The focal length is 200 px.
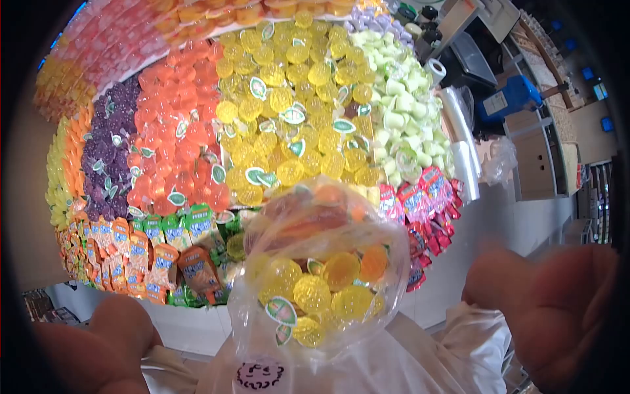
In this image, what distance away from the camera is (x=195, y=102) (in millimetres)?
353

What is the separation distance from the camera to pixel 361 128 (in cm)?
38.8

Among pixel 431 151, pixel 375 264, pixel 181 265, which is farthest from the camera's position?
pixel 431 151

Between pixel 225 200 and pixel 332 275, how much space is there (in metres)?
0.240

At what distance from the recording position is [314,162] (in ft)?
1.199

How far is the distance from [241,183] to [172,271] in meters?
0.252

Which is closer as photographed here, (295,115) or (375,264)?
(375,264)

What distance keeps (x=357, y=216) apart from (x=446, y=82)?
2.650ft

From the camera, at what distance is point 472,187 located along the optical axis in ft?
1.783

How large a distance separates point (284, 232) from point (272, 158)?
173 millimetres

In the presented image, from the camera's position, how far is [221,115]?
0.329m

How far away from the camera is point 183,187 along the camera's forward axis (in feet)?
1.158

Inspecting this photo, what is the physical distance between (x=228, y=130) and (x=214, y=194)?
131 mm

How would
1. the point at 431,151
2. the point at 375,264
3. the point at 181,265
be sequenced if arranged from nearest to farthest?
the point at 375,264
the point at 181,265
the point at 431,151

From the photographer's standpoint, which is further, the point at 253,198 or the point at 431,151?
the point at 431,151

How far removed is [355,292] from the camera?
0.731ft

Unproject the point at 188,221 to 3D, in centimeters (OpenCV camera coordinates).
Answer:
(-26.4, 4.1, 35.5)

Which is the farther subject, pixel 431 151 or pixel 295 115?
pixel 431 151

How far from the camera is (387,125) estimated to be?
0.387 meters

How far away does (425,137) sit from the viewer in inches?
16.37

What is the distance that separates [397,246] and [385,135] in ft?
0.854

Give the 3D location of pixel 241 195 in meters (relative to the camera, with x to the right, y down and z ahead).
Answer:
(-0.143, -0.011, 0.369)

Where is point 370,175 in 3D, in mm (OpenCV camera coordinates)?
(102, -49, 376)
